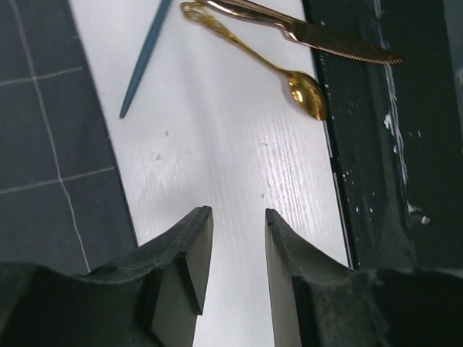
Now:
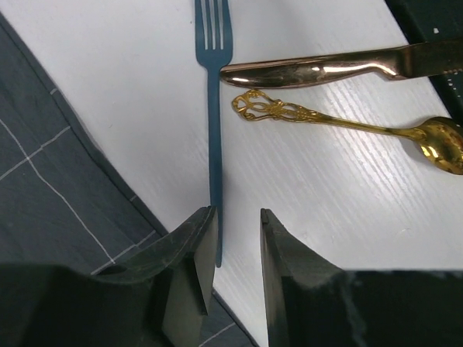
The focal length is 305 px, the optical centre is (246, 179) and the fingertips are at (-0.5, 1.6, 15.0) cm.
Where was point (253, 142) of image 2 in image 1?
[183, 36]
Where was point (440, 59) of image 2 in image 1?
[320, 38]
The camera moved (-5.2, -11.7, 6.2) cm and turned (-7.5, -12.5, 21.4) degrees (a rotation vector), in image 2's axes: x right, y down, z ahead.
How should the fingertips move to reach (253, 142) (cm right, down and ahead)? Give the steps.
Same point in image 1: (183, 36)
Lens distortion: small
Corrected for the turn = (183, 36) rotated by (7.5, 12.5, -21.4) degrees = (191, 14)
Disparity in y = 14 - 142 = -128 px
Pixels from centre = 14 - 179 = -165 px
Depth = (focal length * move down - pixels from centre * move ahead) / disparity = (305 * (-11.7) - (-165) * 6.2) / (-128) = (-3568.5 - (-1023)) / (-128) = -2545.5 / (-128) = 19.9 cm
Right of the camera = (x - centre x) * depth / focal length = (253 - 246) * 19.9 / 305 = 0.5 cm
Down from the camera = (y - centre y) * depth / focal length = (142 - 179) * 19.9 / 305 = -2.4 cm
Offset = (right, down, depth) - fingertips = (0.5, -2.4, 19.9) - (-0.5, 1.6, 15.0) = (1.0, -4.0, 4.9) cm
Is that point where the fingertips would close? no
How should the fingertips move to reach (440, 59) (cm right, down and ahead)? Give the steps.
Same point in image 1: (320, 38)
Lens distortion: small
Corrected for the turn = (320, 38) rotated by (7.5, 12.5, -21.4) degrees = (328, -58)
Disparity in y = -58 - 59 = -117 px
Pixels from centre = -58 - 179 = -237 px
Depth = (focal length * move down - pixels from centre * move ahead) / disparity = (305 * (-11.7) - (-237) * 6.2) / (-117) = (-3568.5 - (-1469.4)) / (-117) = -2099.1 / (-117) = 17.9 cm
Right of the camera ≈ 11.5 cm
Down from the camera ≈ -7.2 cm
Offset = (right, down, depth) - fingertips = (11.5, -7.2, 17.9) - (-0.5, 1.6, 15.0) = (12.0, -8.8, 2.9) cm
Is that point where the fingertips would close? no
